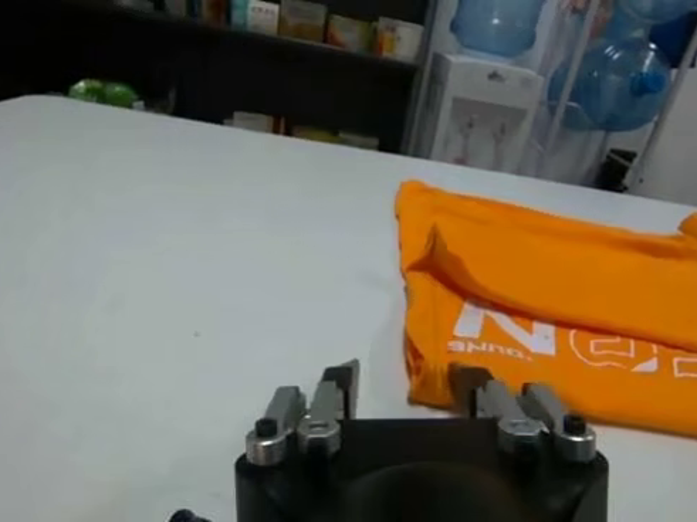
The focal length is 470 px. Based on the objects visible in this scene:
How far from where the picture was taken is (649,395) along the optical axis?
23.7 cm

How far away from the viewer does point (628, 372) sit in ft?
0.84

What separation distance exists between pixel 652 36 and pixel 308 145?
143.3 cm

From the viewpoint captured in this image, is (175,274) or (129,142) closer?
(175,274)

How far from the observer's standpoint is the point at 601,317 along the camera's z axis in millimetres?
304

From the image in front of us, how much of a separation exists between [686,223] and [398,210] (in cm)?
35.3

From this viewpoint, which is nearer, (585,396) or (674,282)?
(585,396)

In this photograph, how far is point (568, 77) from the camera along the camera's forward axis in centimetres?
141.9

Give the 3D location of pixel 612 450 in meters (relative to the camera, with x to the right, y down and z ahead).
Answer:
(0.124, 0.089, 0.207)

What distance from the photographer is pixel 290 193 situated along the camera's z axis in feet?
1.44

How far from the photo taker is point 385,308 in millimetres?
289

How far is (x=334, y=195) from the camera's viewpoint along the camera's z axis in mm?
452

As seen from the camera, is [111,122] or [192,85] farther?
[192,85]

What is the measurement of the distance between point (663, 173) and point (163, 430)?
225.8cm

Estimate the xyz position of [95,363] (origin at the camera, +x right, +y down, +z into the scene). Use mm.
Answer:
(-114, 47, 218)

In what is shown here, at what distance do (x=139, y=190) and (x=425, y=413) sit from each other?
30.2 centimetres

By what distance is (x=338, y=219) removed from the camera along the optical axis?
1.315 ft
